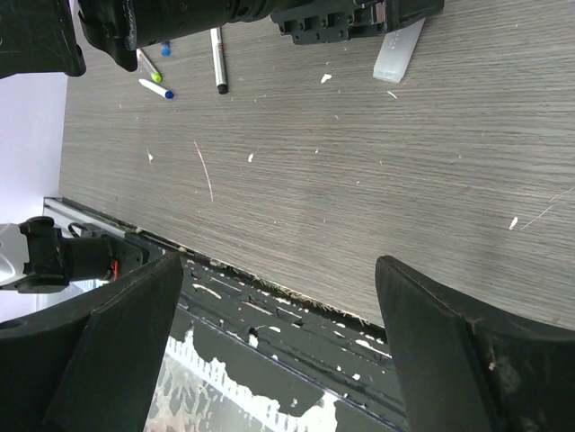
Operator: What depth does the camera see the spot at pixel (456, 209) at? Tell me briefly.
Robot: The camera is 23.8 centimetres from the spot at pixel (456, 209).
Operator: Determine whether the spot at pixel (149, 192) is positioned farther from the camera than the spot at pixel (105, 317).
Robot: yes
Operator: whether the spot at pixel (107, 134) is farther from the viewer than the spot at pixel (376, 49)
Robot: yes
